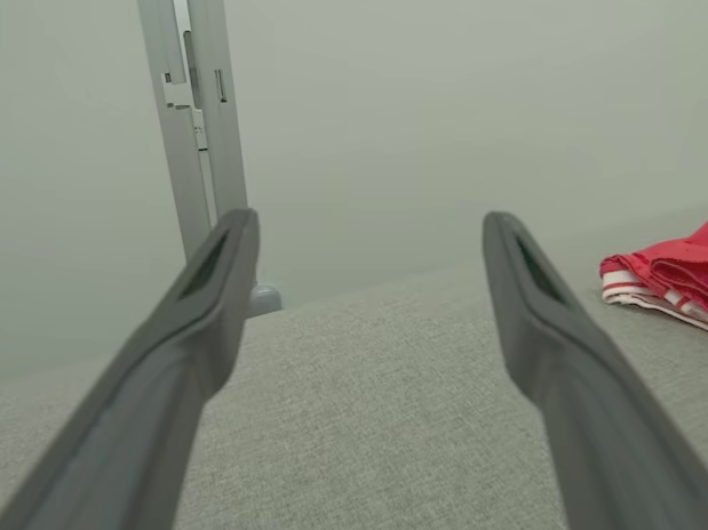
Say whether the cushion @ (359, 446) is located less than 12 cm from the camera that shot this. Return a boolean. False
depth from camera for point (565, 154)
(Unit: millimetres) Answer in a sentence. The camera is separated from point (565, 154) by 800 mm.
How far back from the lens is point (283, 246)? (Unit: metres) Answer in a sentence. The distance between the lens and point (283, 246) is 0.684 m.
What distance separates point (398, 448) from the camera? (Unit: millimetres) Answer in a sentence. The depth of point (398, 448) is 251 mm.
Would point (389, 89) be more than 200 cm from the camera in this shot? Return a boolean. False
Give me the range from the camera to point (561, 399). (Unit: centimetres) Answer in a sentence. Point (561, 399) has a depth from the camera of 8.0 cm.
